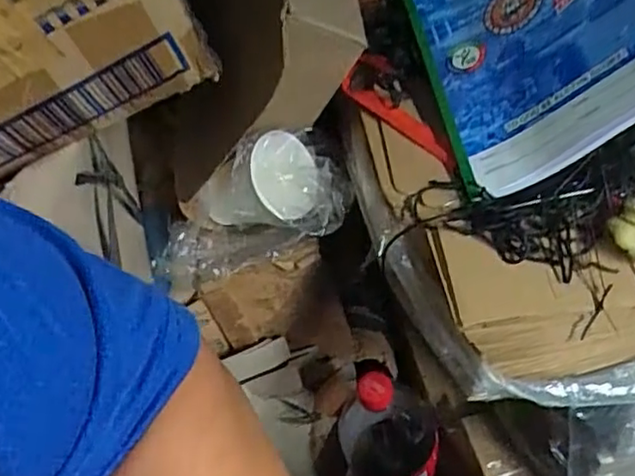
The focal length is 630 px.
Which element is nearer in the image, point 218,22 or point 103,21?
point 103,21

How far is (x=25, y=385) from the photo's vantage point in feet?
0.648

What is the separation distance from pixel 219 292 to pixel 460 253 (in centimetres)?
21.4

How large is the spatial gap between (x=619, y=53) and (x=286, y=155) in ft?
0.848

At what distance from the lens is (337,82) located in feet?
1.653

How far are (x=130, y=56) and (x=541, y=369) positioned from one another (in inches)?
13.05

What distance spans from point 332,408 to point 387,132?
302mm

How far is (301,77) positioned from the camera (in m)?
0.470

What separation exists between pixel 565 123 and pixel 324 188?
195 millimetres

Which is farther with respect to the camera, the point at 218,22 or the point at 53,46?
the point at 218,22

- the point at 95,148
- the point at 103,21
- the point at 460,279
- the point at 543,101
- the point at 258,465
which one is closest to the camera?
the point at 258,465

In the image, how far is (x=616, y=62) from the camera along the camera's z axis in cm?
40.0

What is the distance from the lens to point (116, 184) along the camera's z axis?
0.551 metres

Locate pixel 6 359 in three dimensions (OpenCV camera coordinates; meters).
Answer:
(-0.091, 0.036, 0.192)

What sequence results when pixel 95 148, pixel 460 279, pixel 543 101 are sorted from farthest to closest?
pixel 460 279
pixel 95 148
pixel 543 101

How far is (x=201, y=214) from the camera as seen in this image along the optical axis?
54.4cm

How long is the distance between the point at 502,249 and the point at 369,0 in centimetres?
30.3

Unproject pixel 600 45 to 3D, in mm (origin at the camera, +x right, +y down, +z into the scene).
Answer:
(192, -130, 416)

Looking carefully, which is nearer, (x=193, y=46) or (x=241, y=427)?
(x=241, y=427)

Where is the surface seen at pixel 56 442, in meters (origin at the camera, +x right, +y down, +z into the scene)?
(-0.084, 0.066, 0.209)

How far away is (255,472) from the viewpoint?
253 mm

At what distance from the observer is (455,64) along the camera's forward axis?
490 mm

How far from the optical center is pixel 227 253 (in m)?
0.539
